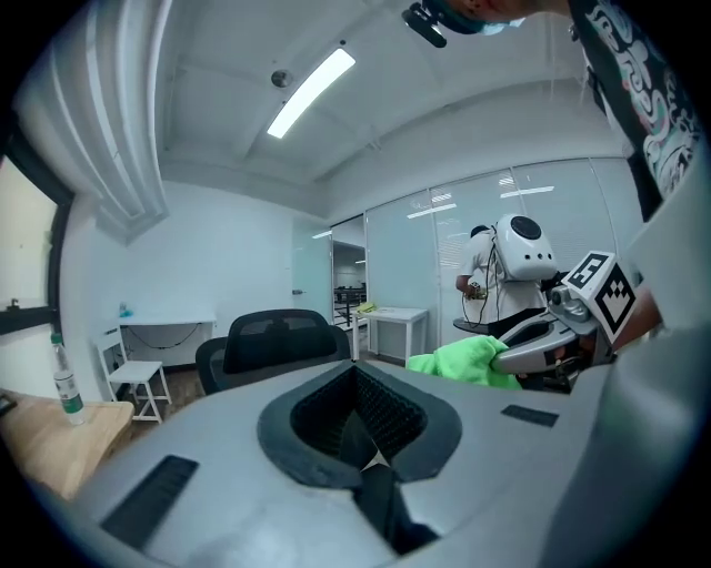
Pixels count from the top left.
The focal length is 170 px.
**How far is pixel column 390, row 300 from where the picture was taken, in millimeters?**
2473 mm.

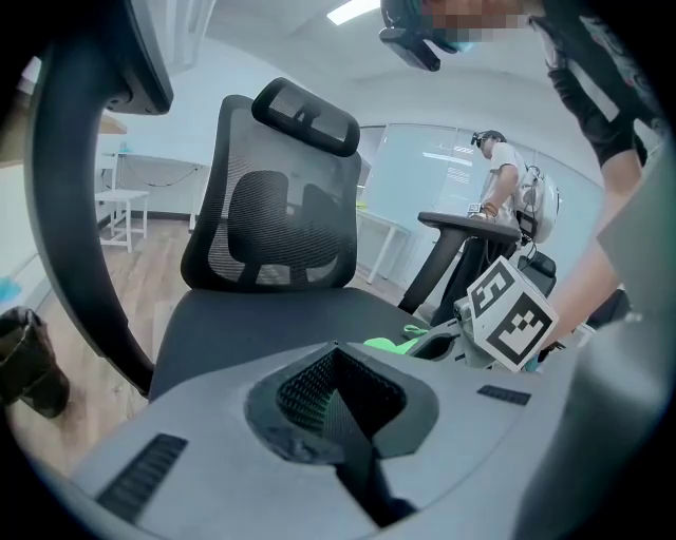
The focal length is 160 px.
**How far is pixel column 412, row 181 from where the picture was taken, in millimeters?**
1983 mm.

